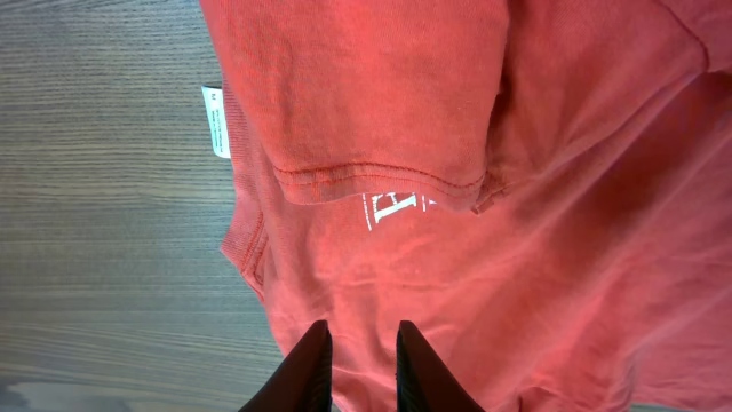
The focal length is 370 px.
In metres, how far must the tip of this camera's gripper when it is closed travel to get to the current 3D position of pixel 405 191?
0.08

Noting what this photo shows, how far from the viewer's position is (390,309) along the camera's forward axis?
9.13 inches

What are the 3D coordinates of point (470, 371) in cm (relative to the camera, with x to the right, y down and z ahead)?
(7.1, 11.3, 25.4)

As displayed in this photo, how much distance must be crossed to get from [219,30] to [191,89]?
1.81 inches

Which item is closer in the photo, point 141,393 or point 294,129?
point 294,129

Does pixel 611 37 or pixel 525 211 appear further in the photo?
pixel 525 211

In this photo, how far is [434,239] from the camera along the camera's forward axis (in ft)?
0.66

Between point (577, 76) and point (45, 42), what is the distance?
0.23 metres

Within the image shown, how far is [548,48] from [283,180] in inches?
4.65

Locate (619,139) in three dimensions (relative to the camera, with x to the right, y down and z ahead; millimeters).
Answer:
(109, -29, 159)

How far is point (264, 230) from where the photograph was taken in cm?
20.1

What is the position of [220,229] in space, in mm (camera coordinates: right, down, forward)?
(-86, 13, 218)

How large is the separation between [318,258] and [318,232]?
0.02 meters

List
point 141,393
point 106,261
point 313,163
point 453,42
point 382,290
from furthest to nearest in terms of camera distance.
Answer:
point 141,393 > point 106,261 > point 382,290 > point 313,163 > point 453,42

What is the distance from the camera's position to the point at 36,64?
0.17 metres

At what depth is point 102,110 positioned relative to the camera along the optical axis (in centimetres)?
18.3

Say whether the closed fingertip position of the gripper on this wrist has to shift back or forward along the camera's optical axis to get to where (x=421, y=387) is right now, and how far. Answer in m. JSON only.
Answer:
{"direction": "back", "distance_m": 0.029}

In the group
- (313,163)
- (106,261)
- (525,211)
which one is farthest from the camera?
(106,261)

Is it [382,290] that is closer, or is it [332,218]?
[332,218]

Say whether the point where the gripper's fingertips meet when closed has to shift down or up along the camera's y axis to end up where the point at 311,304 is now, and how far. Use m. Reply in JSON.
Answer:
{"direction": "down", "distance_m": 0.025}

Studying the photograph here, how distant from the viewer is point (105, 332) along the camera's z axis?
0.30 metres

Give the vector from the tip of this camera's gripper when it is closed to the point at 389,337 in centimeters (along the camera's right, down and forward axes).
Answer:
(1.6, 5.1, 14.8)

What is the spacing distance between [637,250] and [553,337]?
0.08m

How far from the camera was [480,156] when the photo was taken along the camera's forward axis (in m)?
0.16

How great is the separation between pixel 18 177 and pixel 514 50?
27.4cm

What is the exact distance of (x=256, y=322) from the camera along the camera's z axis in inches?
10.41

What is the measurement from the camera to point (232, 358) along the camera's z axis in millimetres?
296
